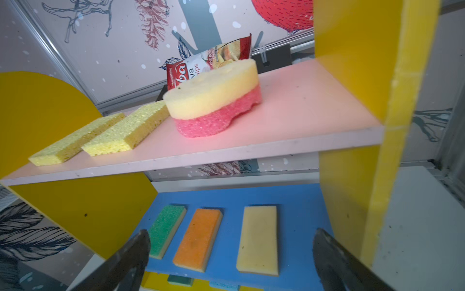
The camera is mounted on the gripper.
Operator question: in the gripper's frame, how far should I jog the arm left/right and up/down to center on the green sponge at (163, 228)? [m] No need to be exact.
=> The gripper should go 0.16 metres to the left and 0.27 metres down.
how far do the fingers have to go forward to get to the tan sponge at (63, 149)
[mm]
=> 139 millimetres along the approach axis.
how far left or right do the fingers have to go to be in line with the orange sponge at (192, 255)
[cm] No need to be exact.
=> Something like 7 centimetres to the left.
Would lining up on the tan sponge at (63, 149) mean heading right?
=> No.
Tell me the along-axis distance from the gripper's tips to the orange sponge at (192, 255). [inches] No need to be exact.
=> The orange sponge at (192, 255) is 5 inches ahead.
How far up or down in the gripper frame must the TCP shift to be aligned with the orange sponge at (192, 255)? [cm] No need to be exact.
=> The gripper should go 24 centimetres down.
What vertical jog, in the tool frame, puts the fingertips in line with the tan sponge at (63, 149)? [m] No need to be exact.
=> The up/down offset of the tan sponge at (63, 149) from the tool axis, in the gripper frame, is 0.02 metres down.
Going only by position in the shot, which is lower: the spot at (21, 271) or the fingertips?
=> The spot at (21, 271) is lower in the shot.
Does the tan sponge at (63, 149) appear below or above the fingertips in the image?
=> The tan sponge at (63, 149) appears above the fingertips in the image.
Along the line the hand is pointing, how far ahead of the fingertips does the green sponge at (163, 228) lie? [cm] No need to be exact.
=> 21 centimetres in the pointing direction.
